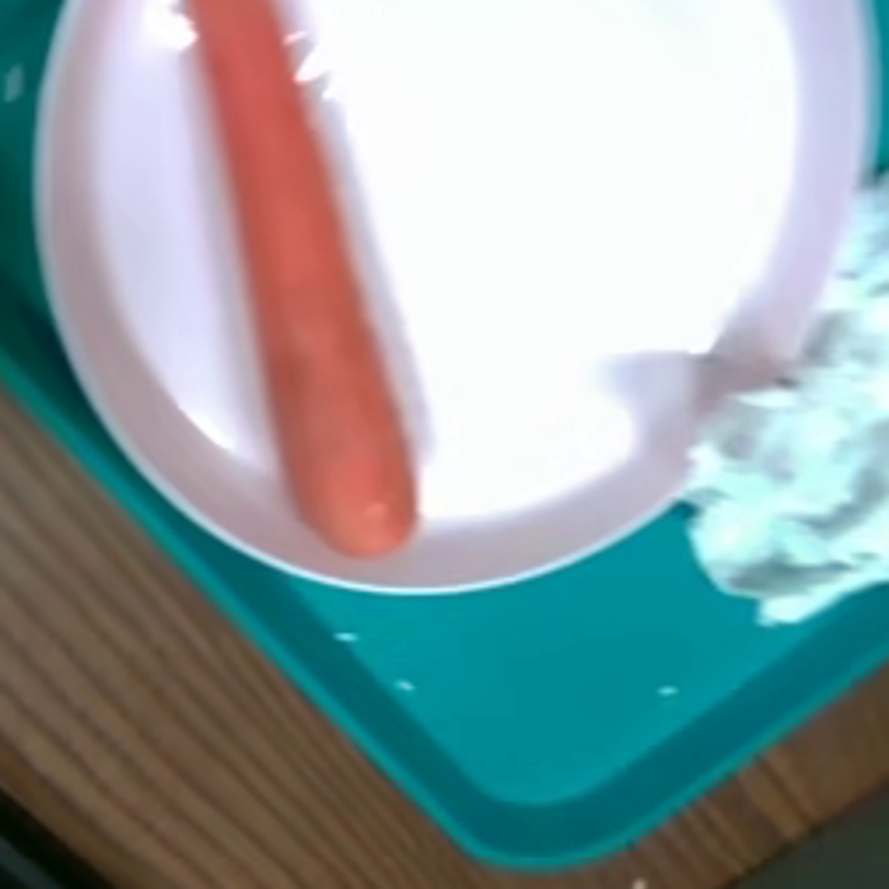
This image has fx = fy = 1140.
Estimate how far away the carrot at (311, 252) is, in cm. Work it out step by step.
True size ≈ 2.2 cm
Opposite edges: (247, 268), (349, 243)
Apparent size = √((349 − 247)² + (268 − 243)²) = 105 px
Distance = focal length × true size ÷ apparent size = 1140 × 2.2 ÷ 105 = 23.9 cm
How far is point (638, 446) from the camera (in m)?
0.30
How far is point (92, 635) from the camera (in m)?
0.29
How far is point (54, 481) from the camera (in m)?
0.27
